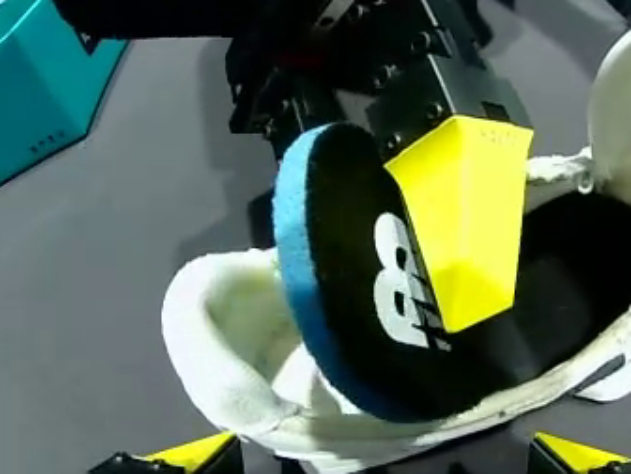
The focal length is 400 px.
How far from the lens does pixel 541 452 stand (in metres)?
0.078

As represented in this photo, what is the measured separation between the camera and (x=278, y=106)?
127mm

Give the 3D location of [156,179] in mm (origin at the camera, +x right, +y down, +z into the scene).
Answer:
(-121, -45, 282)

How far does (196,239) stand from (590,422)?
0.251m

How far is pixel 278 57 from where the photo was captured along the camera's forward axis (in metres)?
0.116

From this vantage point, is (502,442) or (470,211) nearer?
(470,211)

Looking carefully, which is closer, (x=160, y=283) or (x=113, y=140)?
(x=160, y=283)

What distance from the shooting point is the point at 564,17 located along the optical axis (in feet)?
1.089

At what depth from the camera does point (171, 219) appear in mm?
259

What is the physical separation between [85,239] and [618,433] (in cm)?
37.0

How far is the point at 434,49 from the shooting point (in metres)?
0.082

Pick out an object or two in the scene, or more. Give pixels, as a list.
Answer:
- shoe [250, 358]
- blue underside [297, 239]

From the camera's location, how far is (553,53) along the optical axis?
29.5 cm

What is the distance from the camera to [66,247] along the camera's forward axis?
10.69 inches

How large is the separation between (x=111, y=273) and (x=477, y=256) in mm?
246

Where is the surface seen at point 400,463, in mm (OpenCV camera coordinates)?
(36, 105, 161)

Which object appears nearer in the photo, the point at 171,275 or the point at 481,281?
the point at 481,281
